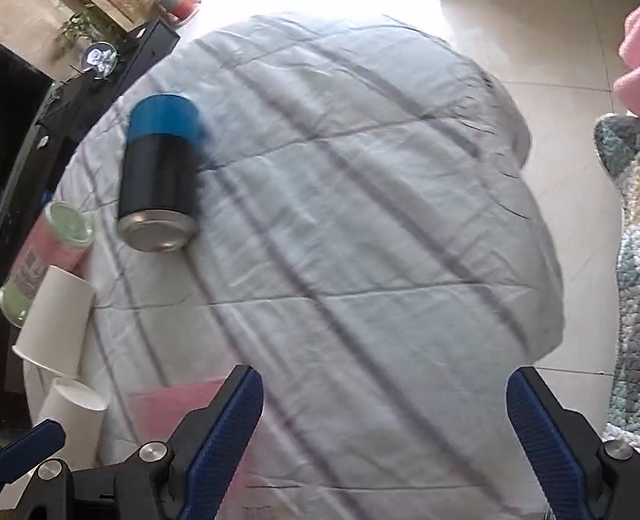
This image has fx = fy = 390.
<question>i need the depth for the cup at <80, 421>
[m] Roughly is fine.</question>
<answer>0.25</answer>
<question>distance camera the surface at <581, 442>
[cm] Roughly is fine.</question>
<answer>7</answer>
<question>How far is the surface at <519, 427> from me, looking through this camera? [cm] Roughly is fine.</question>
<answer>9</answer>
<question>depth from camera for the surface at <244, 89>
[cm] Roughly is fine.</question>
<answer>31</answer>
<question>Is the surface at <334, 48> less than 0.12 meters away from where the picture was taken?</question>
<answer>no</answer>
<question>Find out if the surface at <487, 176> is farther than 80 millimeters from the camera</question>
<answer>yes</answer>
